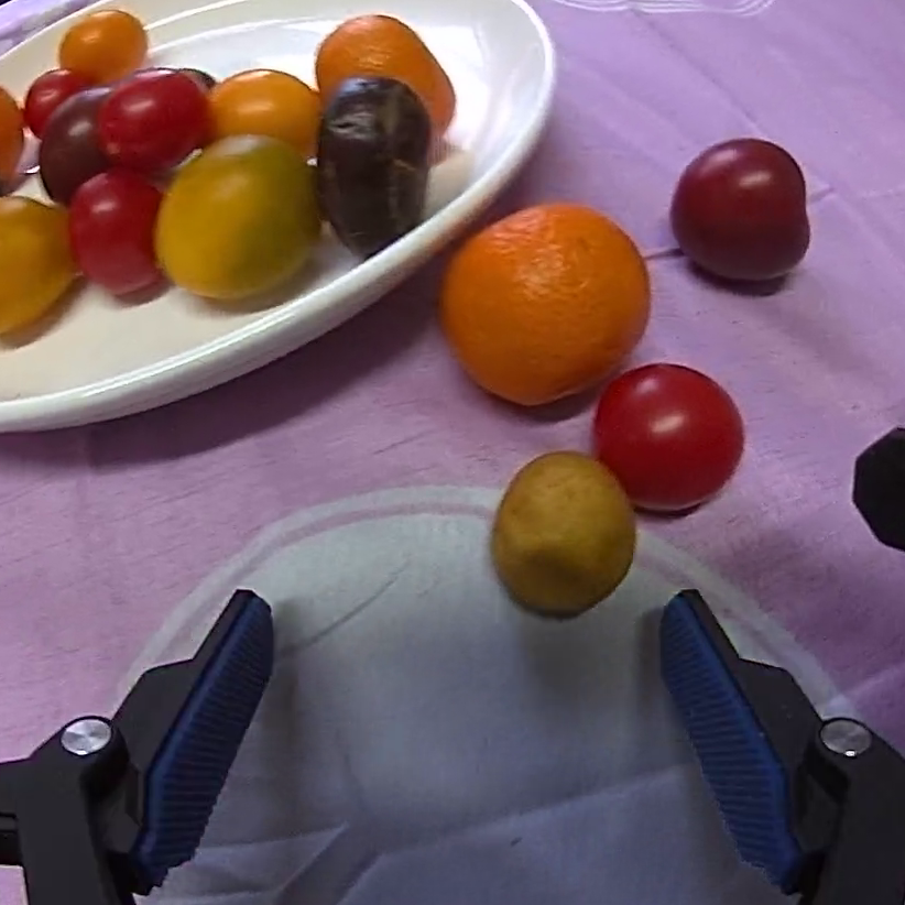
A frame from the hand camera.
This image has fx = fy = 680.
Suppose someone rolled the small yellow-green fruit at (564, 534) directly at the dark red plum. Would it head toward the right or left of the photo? right
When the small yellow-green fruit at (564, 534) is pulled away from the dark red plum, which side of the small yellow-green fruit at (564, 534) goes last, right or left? right
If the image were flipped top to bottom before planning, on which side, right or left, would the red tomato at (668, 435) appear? right
